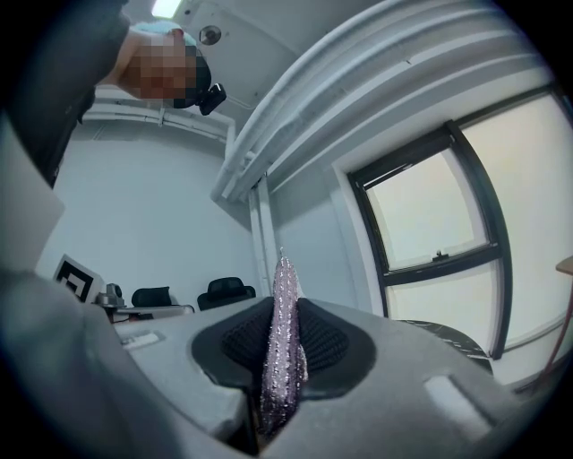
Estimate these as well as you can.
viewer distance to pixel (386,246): 89.7cm
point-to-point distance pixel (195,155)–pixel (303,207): 145.2cm
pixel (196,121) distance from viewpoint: 107.1cm
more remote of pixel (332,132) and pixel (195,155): pixel (195,155)
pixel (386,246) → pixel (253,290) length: 120.7cm
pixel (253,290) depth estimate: 119.4cm
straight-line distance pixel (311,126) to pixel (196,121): 128.3cm
